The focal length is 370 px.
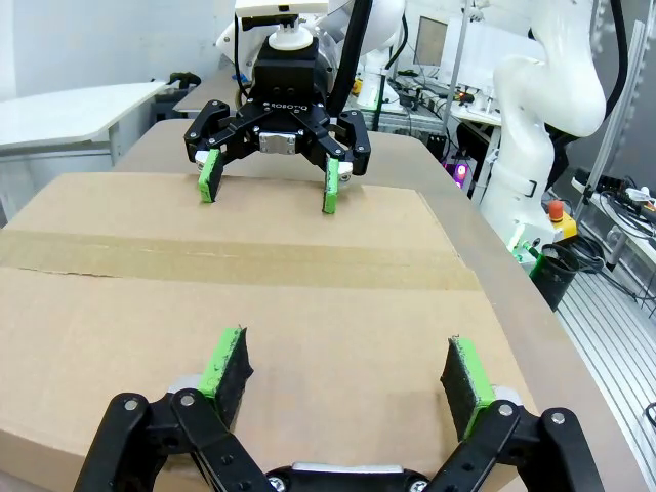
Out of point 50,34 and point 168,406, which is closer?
point 168,406

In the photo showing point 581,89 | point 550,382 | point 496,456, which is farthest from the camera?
point 581,89

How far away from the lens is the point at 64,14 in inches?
47.26

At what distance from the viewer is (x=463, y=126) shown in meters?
1.87

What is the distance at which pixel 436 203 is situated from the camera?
0.54m

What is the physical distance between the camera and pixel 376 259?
22.6 cm

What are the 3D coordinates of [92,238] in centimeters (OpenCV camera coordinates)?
(-16.0, -0.9, 21.8)

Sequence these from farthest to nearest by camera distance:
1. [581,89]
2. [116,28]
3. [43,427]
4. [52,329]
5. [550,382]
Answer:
[116,28], [581,89], [550,382], [52,329], [43,427]

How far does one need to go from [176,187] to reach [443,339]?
0.764 feet

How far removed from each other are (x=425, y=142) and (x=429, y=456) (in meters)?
1.68

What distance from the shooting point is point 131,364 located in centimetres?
14.4

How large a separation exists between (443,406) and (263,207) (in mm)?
186

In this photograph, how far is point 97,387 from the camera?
5.13 inches

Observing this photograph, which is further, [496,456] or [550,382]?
[550,382]

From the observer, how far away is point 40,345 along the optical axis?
140 millimetres

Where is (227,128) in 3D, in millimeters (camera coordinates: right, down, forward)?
(-84, -102, 289)

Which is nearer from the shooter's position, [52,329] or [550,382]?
[52,329]

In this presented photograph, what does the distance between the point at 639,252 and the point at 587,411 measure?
2.307 feet

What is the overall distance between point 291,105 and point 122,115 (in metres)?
0.76

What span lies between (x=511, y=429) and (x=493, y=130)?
1.65m

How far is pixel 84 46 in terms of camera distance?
4.994ft

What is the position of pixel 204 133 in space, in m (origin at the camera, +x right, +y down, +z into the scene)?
(-0.103, -0.097, 0.286)

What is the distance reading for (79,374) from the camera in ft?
0.44
